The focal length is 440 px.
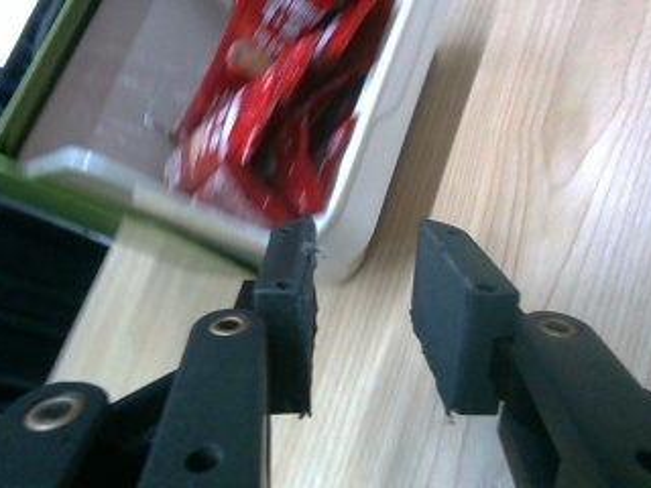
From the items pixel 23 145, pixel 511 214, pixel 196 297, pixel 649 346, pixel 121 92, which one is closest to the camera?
pixel 649 346

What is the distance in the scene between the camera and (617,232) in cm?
11.8

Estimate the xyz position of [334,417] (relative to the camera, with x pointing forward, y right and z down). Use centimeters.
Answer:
(16.4, 0.3, 6.5)

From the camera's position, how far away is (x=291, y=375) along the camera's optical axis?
0.270 ft

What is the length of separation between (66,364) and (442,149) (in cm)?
44.6

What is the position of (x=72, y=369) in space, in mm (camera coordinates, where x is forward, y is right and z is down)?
(428, -247, 122)

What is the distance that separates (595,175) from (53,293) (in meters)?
2.145

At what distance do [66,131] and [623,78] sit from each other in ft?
0.700

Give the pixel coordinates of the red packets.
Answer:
[271,112]

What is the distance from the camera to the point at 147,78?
0.758 ft

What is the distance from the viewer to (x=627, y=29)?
13.9cm

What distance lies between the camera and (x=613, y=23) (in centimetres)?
14.3

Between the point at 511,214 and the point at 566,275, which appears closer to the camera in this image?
the point at 566,275

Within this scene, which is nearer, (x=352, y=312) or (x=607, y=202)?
(x=607, y=202)

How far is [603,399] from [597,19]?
14.7 cm

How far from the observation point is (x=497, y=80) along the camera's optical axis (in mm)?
171

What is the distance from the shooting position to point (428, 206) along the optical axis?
17.2cm

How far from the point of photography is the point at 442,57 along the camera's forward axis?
0.661ft
